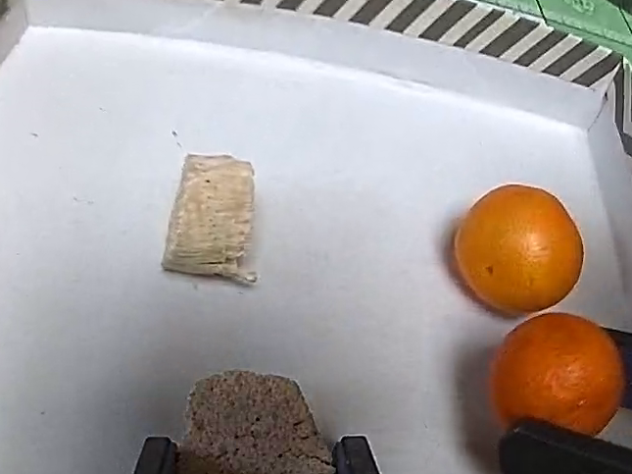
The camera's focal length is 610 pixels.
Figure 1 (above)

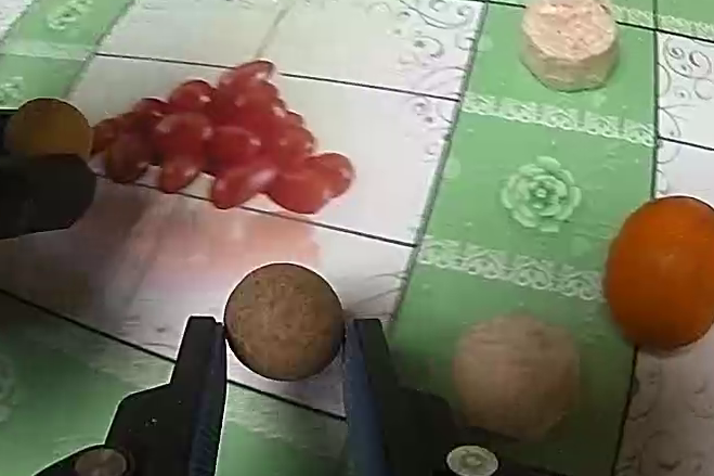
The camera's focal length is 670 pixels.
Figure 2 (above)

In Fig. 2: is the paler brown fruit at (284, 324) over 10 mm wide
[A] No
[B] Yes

B

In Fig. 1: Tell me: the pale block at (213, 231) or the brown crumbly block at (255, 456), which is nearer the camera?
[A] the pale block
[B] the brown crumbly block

B

